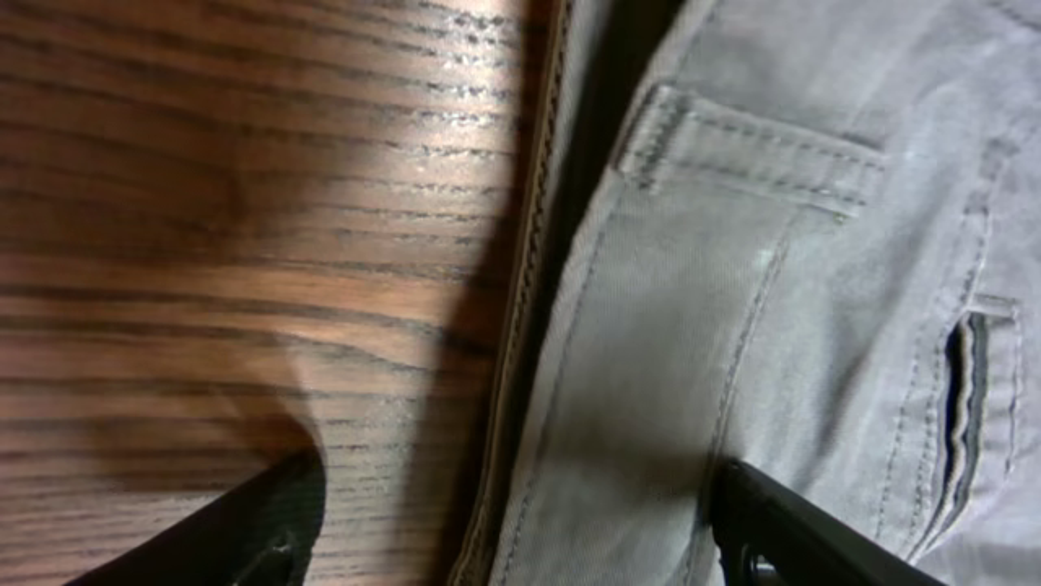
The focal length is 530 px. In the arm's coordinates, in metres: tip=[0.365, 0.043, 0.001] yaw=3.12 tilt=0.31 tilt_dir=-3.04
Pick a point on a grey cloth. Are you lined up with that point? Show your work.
Grey cloth: at (792, 331)
Going straight down, the gripper lands at: (517, 481)
Gap right in the image ≈ 0.050 m
Gap up in the image ≈ 0.025 m
Image right, in the arm's axes = (cos(yaw), sin(yaw)) = (cos(3.12), sin(3.12)) = (-1.000, 0.022)
Image up, in the arm's axes = (-sin(yaw), cos(yaw)) = (-0.022, -1.000)
Move = gap right × image right + gap up × image up = 0.050 × (-1.000, 0.022) + 0.025 × (-0.022, -1.000) = (-0.051, -0.024) m
New position = tip + move = (0.365, 0.043) + (-0.051, -0.024) = (0.314, 0.019) m
Distance to move = √((-0.051)² + (-0.024)²) = 0.056 m
Lined up (within 0.02 m)? 0.056 ≥ 0.02, so no
